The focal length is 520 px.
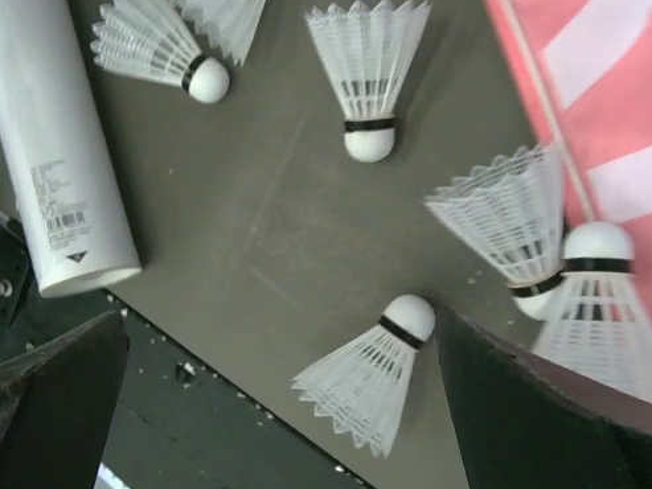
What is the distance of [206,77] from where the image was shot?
1.024 ft

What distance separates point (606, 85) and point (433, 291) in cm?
12.7

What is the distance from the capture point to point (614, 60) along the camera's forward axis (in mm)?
236

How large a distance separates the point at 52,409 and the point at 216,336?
0.244 meters

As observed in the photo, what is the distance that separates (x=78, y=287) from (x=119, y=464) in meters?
0.135

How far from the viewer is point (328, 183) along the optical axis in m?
0.307

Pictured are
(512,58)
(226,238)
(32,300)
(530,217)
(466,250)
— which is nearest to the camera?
(530,217)

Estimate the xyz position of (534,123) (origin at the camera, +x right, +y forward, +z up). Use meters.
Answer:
(0.100, 0.255, 0.058)

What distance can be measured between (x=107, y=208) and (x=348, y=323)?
17.0cm

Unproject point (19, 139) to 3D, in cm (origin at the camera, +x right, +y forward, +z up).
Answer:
(-19.5, 31.7, 6.7)

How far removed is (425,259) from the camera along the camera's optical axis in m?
0.287

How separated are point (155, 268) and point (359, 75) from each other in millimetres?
196

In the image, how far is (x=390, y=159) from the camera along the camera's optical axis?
293 millimetres

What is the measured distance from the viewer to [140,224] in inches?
14.23

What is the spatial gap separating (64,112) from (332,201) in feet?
0.602

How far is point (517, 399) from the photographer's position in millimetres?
101

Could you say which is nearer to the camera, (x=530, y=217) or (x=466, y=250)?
(x=530, y=217)

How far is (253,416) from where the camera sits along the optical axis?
12.96 inches

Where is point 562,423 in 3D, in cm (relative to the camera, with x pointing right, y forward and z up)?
(3.8, 8.4, -2.9)

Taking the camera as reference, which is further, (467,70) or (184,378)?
(184,378)

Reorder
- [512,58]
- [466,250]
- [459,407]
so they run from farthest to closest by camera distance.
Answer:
[466,250] → [512,58] → [459,407]

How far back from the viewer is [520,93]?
266 millimetres

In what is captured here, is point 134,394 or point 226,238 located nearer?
point 226,238
